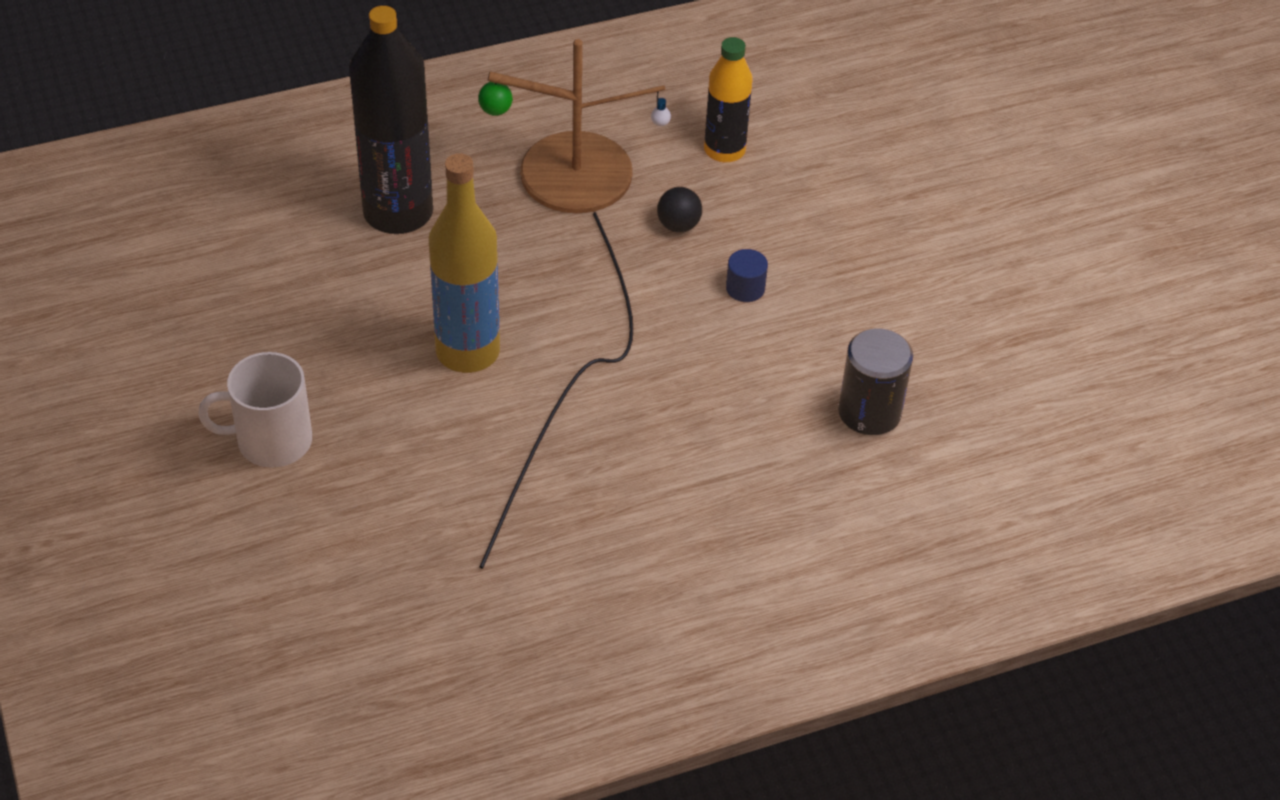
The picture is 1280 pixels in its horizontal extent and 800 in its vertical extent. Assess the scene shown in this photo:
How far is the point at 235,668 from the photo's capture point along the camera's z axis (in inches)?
87.51

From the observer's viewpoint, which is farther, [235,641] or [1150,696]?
[1150,696]

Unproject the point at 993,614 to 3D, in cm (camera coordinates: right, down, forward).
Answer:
(38.0, 23.1, 229.6)

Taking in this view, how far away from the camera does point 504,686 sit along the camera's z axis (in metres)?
2.219

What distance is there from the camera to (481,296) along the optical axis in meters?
2.400

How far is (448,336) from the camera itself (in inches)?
96.46

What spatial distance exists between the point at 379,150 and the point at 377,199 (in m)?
0.085

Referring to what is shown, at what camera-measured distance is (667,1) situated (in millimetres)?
4206

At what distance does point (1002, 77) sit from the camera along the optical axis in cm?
285.4

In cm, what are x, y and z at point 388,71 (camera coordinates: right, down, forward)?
(-28.8, -37.7, 244.6)

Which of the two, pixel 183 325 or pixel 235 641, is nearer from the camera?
pixel 235 641

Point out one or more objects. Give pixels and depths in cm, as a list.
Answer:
- bottle (464, 276): 236.6 cm
- cylinder (746, 275): 254.3 cm

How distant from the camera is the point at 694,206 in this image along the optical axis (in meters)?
2.613

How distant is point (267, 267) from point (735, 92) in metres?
0.614

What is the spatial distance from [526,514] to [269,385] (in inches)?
12.95

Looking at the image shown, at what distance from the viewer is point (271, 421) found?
91.85 inches

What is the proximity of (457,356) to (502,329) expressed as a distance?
88 mm
